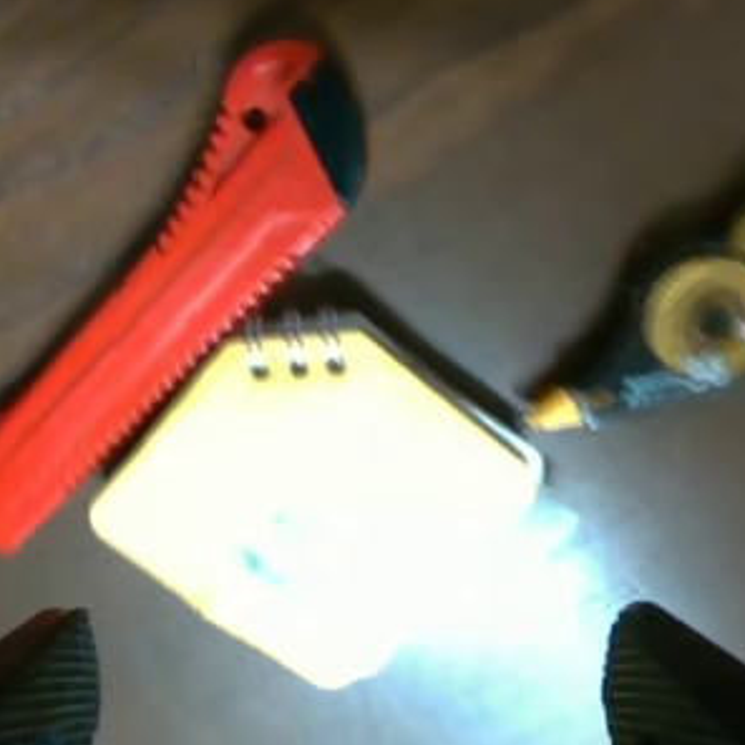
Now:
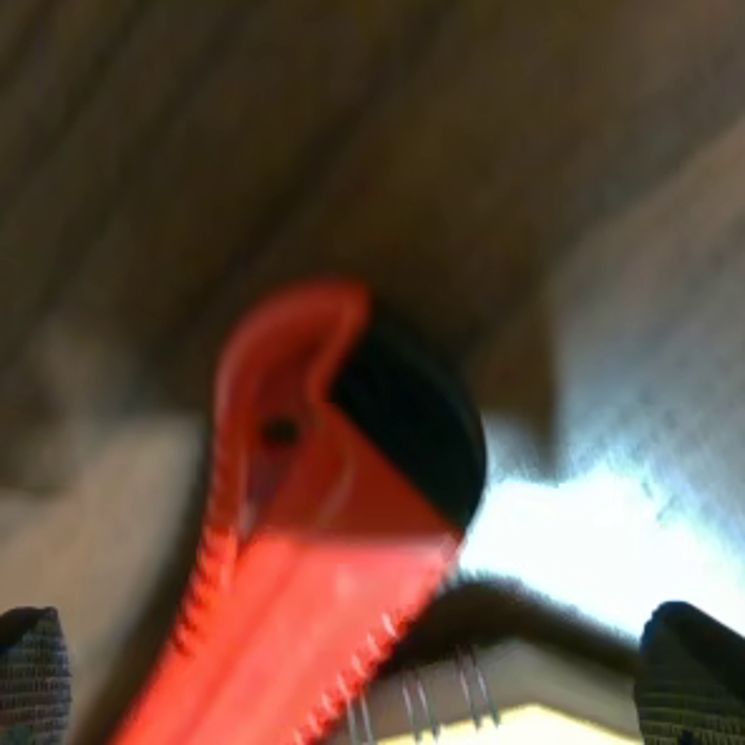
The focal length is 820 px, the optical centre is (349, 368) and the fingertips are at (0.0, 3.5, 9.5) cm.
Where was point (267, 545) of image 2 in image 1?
[231, 189]
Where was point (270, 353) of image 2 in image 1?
[262, 72]
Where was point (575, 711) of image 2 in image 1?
[383, 346]
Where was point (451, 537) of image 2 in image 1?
[341, 213]
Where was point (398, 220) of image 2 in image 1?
[348, 32]
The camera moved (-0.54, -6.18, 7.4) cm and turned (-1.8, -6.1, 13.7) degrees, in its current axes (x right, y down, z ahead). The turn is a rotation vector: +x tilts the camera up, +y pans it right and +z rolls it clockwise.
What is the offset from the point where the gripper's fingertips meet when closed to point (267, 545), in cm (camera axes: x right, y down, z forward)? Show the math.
Match in image 1: (231, 189)
Lens distortion: small
With the camera's turn undone = (231, 189) rotated by (1.8, 6.1, -13.7) degrees = (276, 187)
Disparity in y = 187 − 545 = -358 px
Pixels from centre = 187 − 368 = -181 px
Depth = (focal length × move down − pixels from centre × move ahead) ÷ disparity = (820 × (-6.18) − (-181) × 7.4) ÷ (-358) = (-5067.6 − (-1339.4)) ÷ (-358) = -3728.2 ÷ (-358) = 10.4 cm
Right of the camera = (x − centre x) × depth ÷ focal length = (267 − 349) × 10.4 ÷ 820 = -1.0 cm
Down from the camera = (y − centre y) × depth ÷ focal length = (545 − 368) × 10.4 ÷ 820 = 2.2 cm
Offset = (right, down, depth) − fingertips = (-1.0, 2.2, 10.4) − (0.0, 3.5, 9.5) = (-1.0, -1.3, 0.9) cm
Between the fingers? maybe
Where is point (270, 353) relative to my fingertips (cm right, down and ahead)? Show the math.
Match in image 1: (262, 72)
Lens distortion: small
With the camera's turn undone = (262, 72) rotated by (1.8, 6.1, -13.7) degrees = (278, 65)
Disparity in y = 65 − 353 = -288 px
Pixels from centre = 65 − 368 = -303 px
Depth = (focal length × move down − pixels from centre × move ahead) ÷ disparity = (820 × (-6.18) − (-303) × 7.4) ÷ (-288) = (-5067.6 − (-2242.2)) ÷ (-288) = -2825.4 ÷ (-288) = 9.8 cm
Right of the camera = (x − centre x) × depth ÷ focal length = (270 − 349) × 9.8 ÷ 820 = -0.9 cm
Down from the camera = (y − centre y) × depth ÷ focal length = (353 − 368) × 9.8 ÷ 820 = -0.2 cm
Offset = (right, down, depth) − fingertips = (-0.9, -0.2, 9.8) − (0.0, 3.5, 9.5) = (-0.9, -3.7, 0.3) cm
Between the fingers? no
